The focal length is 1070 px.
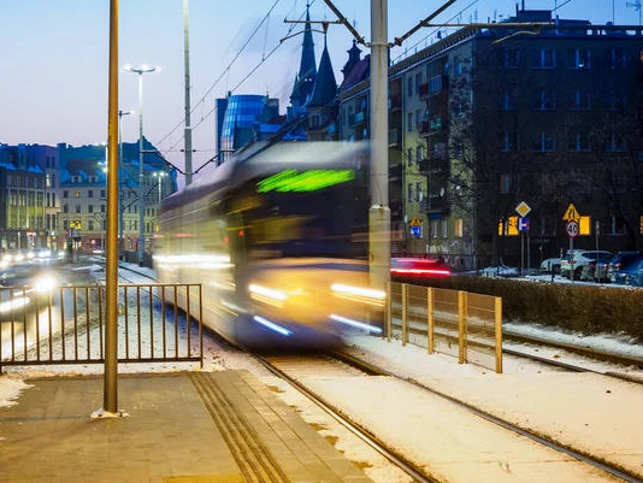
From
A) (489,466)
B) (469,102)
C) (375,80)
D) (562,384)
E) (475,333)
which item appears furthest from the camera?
(469,102)

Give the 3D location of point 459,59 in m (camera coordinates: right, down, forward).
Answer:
(9.16, -12.07, 71.29)

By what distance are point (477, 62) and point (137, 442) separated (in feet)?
177

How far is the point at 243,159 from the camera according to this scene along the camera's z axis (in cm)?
1802

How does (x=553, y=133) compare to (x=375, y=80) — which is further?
(x=553, y=133)

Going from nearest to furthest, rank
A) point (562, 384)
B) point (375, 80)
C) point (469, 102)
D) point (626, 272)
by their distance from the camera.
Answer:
1. point (562, 384)
2. point (375, 80)
3. point (626, 272)
4. point (469, 102)

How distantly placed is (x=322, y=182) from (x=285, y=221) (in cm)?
110

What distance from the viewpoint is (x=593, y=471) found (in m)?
8.47

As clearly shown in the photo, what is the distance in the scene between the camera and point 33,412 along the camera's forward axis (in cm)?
1077

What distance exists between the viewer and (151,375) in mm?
13891

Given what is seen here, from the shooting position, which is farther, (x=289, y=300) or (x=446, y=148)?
(x=446, y=148)

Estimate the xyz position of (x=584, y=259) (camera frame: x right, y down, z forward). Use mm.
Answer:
(12463, 856, 50790)

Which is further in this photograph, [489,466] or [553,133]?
[553,133]

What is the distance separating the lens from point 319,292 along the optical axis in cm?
1774

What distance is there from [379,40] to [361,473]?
14.9m

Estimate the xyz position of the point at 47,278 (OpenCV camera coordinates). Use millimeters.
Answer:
(-13967, 1903, 54628)

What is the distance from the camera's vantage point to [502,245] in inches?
2729

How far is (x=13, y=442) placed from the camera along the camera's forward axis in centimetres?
910

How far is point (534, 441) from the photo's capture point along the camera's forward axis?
32.1ft

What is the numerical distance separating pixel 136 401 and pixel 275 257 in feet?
20.2

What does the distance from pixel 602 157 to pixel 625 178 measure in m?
3.25

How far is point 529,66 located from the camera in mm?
65594

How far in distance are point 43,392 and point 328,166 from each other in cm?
769
